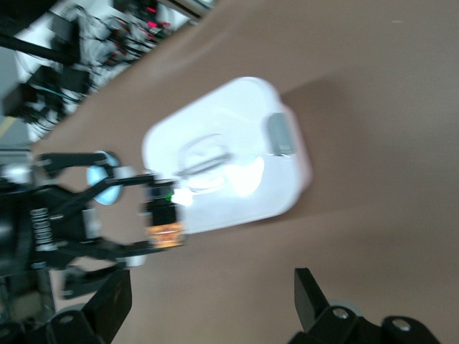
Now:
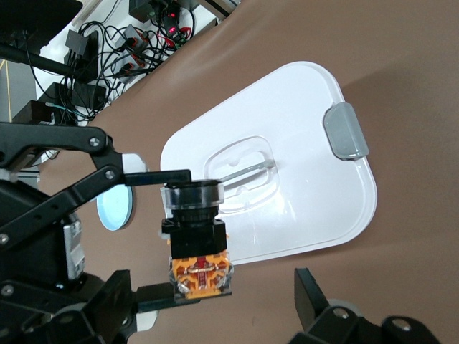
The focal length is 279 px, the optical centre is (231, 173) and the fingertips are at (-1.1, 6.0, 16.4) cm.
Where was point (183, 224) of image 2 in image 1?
[151, 207]
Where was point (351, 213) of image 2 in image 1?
[282, 193]
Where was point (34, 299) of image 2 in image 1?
[72, 249]
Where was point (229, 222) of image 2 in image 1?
[198, 199]
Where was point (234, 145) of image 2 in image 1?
[201, 140]
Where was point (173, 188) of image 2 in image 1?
[144, 187]
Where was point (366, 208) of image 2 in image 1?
[294, 190]
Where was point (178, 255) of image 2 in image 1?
[149, 224]
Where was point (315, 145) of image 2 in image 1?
[258, 144]
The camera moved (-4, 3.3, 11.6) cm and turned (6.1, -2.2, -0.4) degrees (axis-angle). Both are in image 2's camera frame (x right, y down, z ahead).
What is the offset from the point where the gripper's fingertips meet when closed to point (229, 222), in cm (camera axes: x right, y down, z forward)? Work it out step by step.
Same point in image 1: (198, 199)
Lens distortion: small
Without the rotation = (198, 199) rotated by (-6.1, 2.2, 0.4) degrees = (208, 229)
Shift in x = 208 − 229 = -21 px
Pixels from centre = 208 − 231 = -23 px
Depth = (focal length × move right − pixels from centre × move ahead) ÷ shift = (279 × (-4) − (-23) × 11.6) ÷ (-21) = (-1116 − (-266.8)) ÷ (-21) = -849.2 ÷ (-21) = 40.4 cm
Right of the camera = (x − centre x) × depth ÷ focal length = (229 − 231) × 40.4 ÷ 279 = -0.3 cm
Down from the camera = (y − centre y) × depth ÷ focal length = (222 − 173) × 40.4 ÷ 279 = 7.1 cm
From the fingertips = (right, down, depth) − fingertips = (-0.3, 7.1, 40.4) − (-1.1, 6.0, 16.4) = (0.8, 1.1, 24.0) cm
Would closing now pinch that exact spot? no
